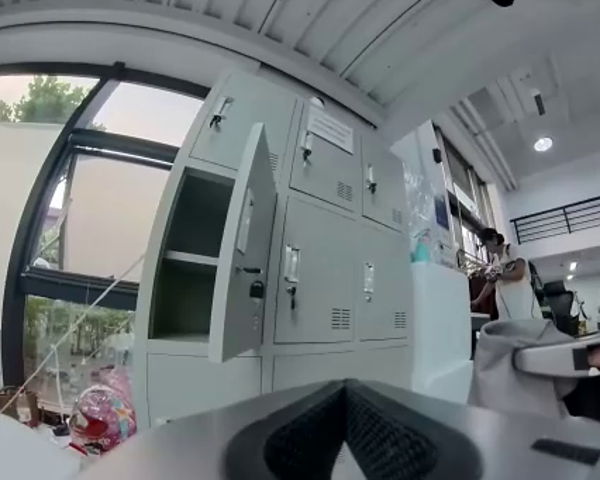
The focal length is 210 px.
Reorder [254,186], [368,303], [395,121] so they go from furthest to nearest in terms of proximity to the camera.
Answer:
1. [395,121]
2. [368,303]
3. [254,186]

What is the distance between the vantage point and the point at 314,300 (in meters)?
0.589

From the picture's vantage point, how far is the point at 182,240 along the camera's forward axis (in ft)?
1.990

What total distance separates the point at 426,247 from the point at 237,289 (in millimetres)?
953

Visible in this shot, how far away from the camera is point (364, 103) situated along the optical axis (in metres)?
1.688

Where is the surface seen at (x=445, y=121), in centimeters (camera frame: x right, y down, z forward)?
(301.6, -276.3, 380.4)

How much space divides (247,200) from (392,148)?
2012mm

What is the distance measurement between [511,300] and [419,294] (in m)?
1.334

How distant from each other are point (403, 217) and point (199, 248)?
82.9cm

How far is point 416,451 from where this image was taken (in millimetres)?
41

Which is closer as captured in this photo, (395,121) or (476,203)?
(395,121)

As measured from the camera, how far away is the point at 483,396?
133 mm

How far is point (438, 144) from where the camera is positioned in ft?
11.607

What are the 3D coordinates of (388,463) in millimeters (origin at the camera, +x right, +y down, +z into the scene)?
(30, 86, 49)

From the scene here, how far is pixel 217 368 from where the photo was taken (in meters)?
0.426

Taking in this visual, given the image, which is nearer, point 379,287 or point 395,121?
point 379,287

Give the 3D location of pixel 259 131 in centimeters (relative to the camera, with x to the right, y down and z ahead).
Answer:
(-7.9, -20.4, 39.5)

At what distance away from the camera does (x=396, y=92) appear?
5.419 ft

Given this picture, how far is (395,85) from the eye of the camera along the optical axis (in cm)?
159.2

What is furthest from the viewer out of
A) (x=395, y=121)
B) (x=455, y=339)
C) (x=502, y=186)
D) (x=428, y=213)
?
(x=502, y=186)

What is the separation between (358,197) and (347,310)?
42.8cm

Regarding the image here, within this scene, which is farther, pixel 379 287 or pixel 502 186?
pixel 502 186

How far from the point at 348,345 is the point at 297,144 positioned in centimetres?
69.1
